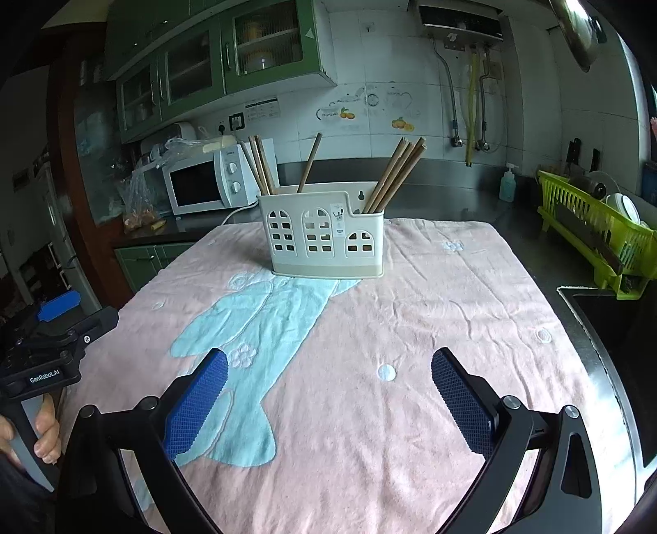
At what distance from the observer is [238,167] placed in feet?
2.638

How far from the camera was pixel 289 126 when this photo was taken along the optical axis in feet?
3.321

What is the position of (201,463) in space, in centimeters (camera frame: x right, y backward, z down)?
(-12.0, -17.1, 17.5)

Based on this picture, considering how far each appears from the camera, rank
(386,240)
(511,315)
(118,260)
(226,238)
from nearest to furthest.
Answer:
(511,315) < (386,240) < (226,238) < (118,260)

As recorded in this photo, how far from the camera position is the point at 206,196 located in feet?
2.960

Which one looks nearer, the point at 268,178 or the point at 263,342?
the point at 263,342

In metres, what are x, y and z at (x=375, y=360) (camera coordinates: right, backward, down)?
(0.053, -0.268, 0.090)

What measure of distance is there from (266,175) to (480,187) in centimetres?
100.9

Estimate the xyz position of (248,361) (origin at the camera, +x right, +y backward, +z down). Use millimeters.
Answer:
(-95, -283, 98)

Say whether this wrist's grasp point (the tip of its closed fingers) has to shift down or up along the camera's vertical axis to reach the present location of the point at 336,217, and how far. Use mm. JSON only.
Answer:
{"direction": "up", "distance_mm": 126}

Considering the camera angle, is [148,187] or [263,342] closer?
[263,342]

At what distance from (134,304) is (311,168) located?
0.950m

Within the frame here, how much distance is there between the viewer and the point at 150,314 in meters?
0.372

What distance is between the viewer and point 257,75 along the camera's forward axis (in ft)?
2.103

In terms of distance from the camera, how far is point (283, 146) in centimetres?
107.1

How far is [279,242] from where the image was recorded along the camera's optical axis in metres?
0.405

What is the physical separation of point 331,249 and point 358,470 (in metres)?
0.302

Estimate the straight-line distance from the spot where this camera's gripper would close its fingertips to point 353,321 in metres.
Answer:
0.197

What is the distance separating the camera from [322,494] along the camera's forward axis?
0.150 meters

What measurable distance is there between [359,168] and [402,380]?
3.332 ft

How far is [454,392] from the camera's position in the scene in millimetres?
84

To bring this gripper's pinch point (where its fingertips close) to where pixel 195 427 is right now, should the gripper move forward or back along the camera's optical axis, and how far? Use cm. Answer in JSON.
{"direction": "back", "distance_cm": 5.8}

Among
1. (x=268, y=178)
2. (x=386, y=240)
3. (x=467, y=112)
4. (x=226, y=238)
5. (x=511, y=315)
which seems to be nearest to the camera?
(x=511, y=315)

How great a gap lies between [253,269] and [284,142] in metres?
0.871

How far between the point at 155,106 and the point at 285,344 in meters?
1.197

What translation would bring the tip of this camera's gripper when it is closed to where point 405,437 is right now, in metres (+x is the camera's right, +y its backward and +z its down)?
(0.068, -0.058, 0.104)
